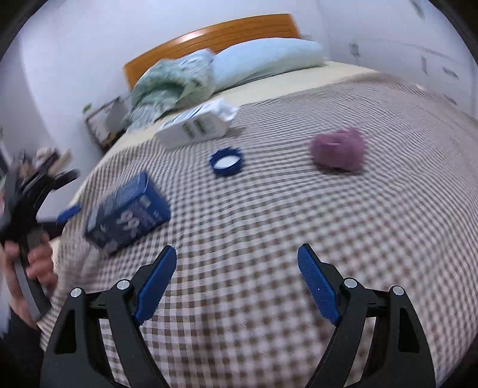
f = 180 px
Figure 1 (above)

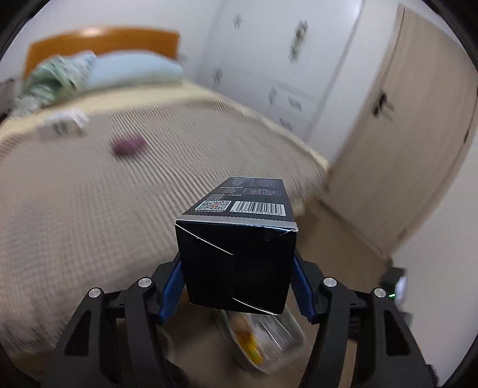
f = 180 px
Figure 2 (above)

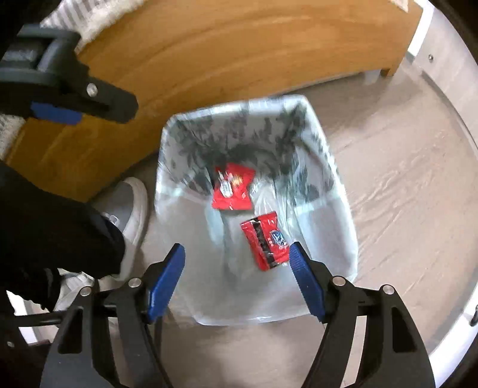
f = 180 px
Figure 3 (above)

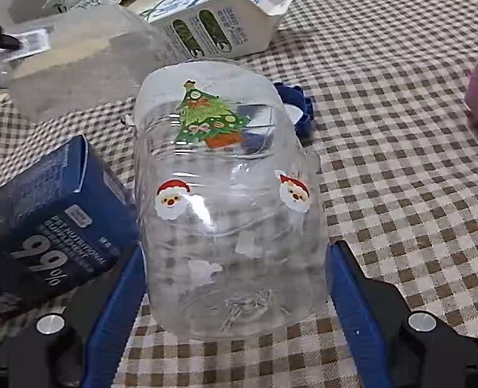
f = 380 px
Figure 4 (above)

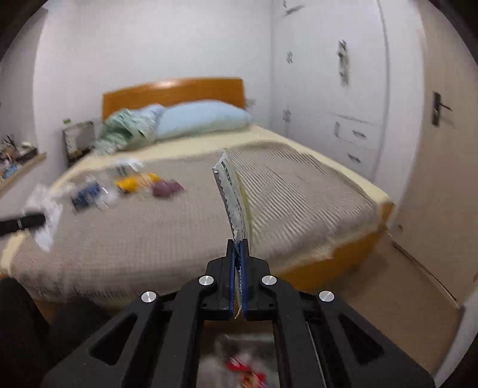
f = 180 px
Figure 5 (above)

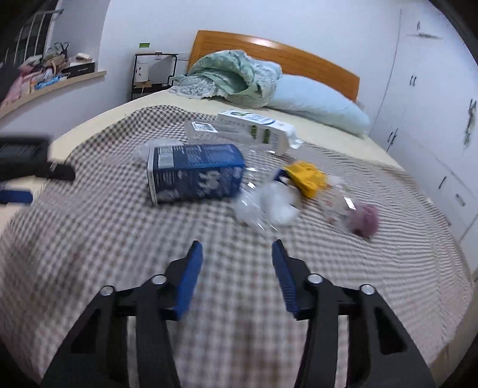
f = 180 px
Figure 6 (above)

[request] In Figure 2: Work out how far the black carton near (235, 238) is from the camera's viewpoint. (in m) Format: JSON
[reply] {"result_m": 0.086}
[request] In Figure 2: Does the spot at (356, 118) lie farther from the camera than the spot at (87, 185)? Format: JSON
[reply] {"result": true}
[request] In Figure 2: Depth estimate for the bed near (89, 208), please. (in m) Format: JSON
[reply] {"result_m": 0.245}
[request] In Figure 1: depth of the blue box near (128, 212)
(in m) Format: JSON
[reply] {"result_m": 0.217}
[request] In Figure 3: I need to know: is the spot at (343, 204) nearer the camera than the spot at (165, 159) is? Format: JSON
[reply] {"result": true}
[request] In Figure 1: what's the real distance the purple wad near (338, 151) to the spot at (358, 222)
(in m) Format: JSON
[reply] {"result_m": 0.097}
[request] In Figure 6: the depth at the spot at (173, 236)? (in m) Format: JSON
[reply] {"result_m": 0.198}
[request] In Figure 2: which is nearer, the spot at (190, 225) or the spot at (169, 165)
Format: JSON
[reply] {"result": "spot at (190, 225)"}
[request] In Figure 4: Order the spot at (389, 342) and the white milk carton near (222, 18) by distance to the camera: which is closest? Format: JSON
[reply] {"result": "spot at (389, 342)"}
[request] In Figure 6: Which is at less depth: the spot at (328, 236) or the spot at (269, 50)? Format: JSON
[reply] {"result": "spot at (328, 236)"}
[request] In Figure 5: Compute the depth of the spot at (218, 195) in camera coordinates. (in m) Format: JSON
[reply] {"result_m": 0.599}
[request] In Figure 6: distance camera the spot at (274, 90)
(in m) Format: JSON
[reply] {"result_m": 0.848}
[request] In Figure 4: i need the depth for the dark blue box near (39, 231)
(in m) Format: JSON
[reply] {"result_m": 0.194}
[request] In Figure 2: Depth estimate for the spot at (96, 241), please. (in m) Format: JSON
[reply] {"result_m": 0.213}
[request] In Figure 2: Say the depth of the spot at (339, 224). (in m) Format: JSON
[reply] {"result_m": 1.244}
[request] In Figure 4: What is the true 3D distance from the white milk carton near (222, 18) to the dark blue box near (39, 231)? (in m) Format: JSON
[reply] {"result_m": 0.257}
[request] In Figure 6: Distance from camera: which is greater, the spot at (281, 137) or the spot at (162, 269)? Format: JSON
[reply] {"result": "spot at (281, 137)"}
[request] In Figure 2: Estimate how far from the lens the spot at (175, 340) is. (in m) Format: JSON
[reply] {"result_m": 0.442}
